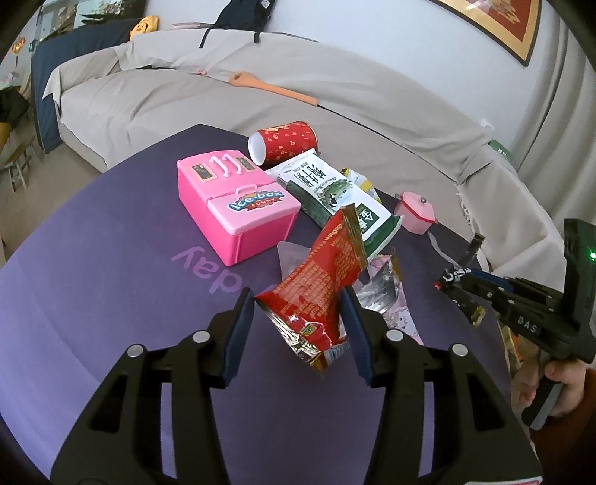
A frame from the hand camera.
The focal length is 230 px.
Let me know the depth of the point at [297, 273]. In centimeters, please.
roughly 11.5 cm
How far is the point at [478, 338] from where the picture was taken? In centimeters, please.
roughly 19.9 cm
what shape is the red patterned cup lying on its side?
It's a tapered cylinder, open at one end.
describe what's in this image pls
A gripper's two black jaws are at a red snack packet on a purple-covered table with a pink toy box, a cup and other packets, while a person's hand holds another black device at the right and a covered sofa sits behind.
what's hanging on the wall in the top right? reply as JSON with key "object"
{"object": "framed picture"}
